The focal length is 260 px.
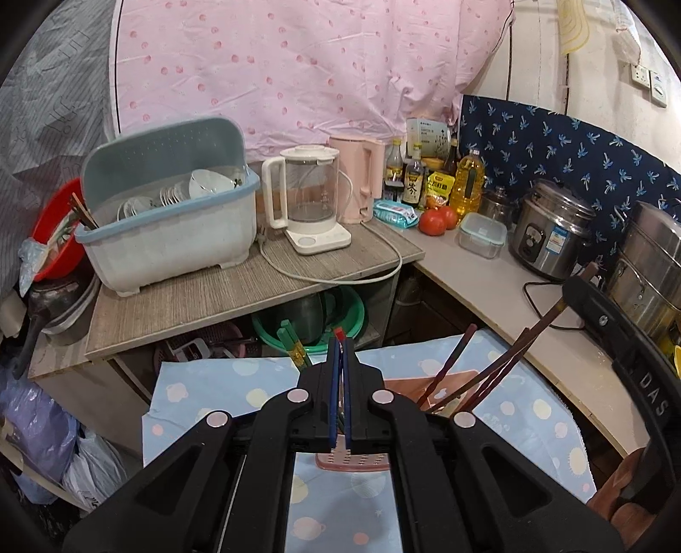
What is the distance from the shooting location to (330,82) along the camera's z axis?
0.624 m

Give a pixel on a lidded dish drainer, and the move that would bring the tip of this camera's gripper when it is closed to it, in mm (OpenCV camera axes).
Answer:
(170, 221), offset (-300, -131, 254)

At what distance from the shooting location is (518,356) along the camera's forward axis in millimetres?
230

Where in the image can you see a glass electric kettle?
(309, 200)

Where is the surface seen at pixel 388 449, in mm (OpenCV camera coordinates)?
(14, 50, 63)

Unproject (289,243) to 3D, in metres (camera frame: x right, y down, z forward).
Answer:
(-0.127, -0.081, 0.630)

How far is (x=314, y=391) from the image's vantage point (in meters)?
0.085

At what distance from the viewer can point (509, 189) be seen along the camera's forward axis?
2.956ft

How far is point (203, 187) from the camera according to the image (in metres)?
0.488

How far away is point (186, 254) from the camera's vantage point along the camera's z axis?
0.445 metres

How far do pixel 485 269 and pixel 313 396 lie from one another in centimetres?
69.1

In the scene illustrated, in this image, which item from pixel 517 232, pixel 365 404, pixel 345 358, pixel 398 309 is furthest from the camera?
pixel 398 309

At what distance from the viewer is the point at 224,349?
2.225ft

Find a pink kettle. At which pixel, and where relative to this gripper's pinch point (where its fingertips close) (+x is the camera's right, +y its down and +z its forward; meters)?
[362,183], offset (0.056, -0.280, 0.531)

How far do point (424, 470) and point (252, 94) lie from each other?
766 mm

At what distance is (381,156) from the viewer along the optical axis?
59.9cm

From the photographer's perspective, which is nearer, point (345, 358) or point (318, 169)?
point (345, 358)

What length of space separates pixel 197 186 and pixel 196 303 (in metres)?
0.257

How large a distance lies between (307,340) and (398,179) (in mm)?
653

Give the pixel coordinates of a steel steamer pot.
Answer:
(651, 272)

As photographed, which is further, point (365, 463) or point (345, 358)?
point (365, 463)
